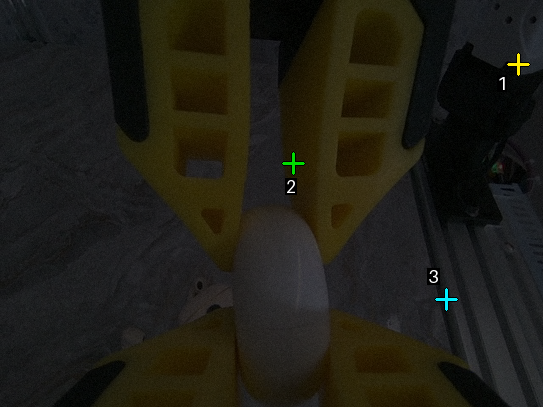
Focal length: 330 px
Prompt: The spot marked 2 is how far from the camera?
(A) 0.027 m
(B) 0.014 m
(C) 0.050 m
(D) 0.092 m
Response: (D)

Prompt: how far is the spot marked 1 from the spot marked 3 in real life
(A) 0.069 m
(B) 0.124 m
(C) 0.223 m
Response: (C)

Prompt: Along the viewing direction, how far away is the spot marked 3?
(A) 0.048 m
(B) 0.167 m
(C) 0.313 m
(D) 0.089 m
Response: (C)

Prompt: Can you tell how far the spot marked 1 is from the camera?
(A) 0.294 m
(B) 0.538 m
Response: (A)

